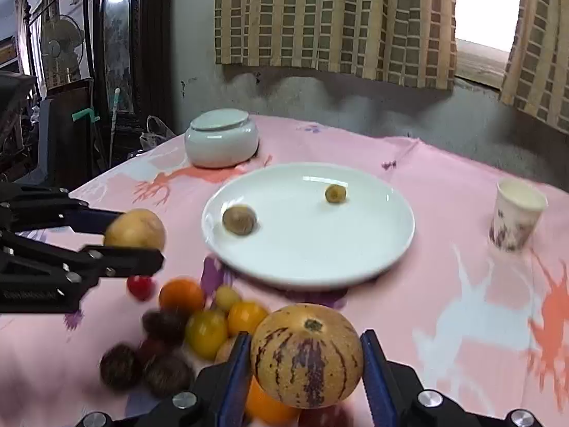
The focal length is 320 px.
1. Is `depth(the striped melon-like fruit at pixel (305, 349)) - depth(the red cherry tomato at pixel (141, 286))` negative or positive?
negative
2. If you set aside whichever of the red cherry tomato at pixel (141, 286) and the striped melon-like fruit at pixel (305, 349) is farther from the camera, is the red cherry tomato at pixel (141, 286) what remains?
no
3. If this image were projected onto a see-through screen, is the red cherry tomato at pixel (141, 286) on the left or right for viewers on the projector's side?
left
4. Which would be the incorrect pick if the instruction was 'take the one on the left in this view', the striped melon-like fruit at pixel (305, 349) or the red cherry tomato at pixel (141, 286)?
the striped melon-like fruit
